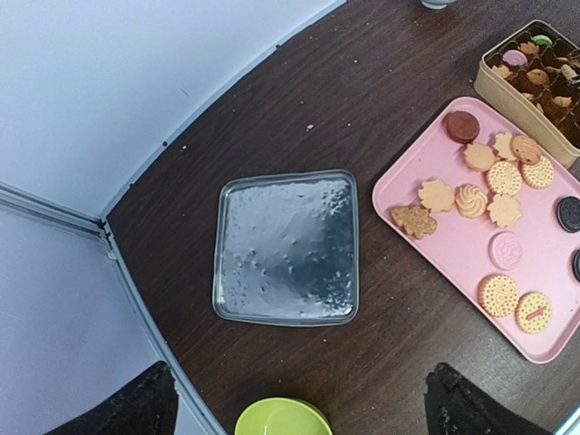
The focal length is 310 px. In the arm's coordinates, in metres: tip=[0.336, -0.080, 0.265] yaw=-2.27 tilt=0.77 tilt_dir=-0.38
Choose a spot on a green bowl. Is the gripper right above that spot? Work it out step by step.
Green bowl: pixel (275, 416)
Spot straight below the gripper: (365, 336)
Offset right in the picture ~ -0.103 m
Offset up in the picture ~ -0.098 m
Picture right, in the arm's axes = (cos(yaw), sin(yaw)) = (cos(-2.27), sin(-2.27)) = (-0.644, -0.765)
Picture up, in the arm's axes = (-sin(yaw), cos(yaw)) = (0.765, -0.644)
Move = offset right * picture right + offset up * picture up = -0.103 * (-0.644, -0.765) + (-0.098) * (0.765, -0.644) = (-0.009, 0.142) m
Goal = tip + move = (0.336, -0.080) + (-0.009, 0.142) = (0.327, 0.062) m
Distance to move = sqrt((-0.009)**2 + 0.142**2) = 0.142 m
Lined up (within 0.02 m)? 0.142 >= 0.02, so no
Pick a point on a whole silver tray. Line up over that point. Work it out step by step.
Whole silver tray: pixel (286, 263)
Spot straight below the gripper: (365, 336)
Offset right in the picture ~ -0.092 m
Offset up in the picture ~ 0.090 m
Picture right, in the arm's axes = (cos(yaw), sin(yaw)) = (cos(-2.27), sin(-2.27)) = (-0.644, -0.765)
Picture up, in the arm's axes = (-sin(yaw), cos(yaw)) = (0.765, -0.644)
Move = offset right * picture right + offset up * picture up = -0.092 * (-0.644, -0.765) + 0.090 * (0.765, -0.644) = (0.128, 0.012) m
Goal = tip + move = (0.336, -0.080) + (0.128, 0.012) = (0.464, -0.068) m
Distance to move = sqrt(0.128**2 + 0.012**2) = 0.129 m
Lined up to begin with (within 0.02 m)? 0.129 >= 0.02, so no
